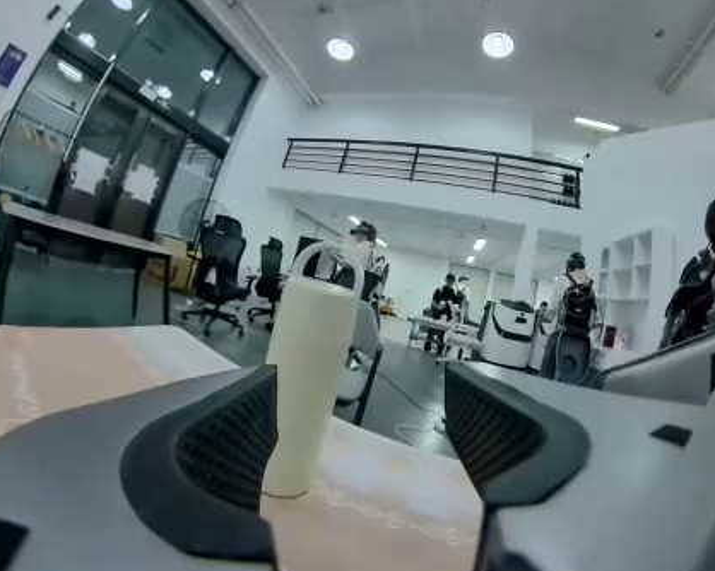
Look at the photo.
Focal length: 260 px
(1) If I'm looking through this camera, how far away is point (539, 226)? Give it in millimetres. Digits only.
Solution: 3506
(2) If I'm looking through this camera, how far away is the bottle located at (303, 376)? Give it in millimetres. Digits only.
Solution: 207
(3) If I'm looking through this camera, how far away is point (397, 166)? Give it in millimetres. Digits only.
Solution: 4496
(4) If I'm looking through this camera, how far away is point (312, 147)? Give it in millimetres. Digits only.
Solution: 5191
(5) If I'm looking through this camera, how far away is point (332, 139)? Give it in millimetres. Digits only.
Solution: 4949
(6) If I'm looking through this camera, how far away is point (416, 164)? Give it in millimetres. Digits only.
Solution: 4371
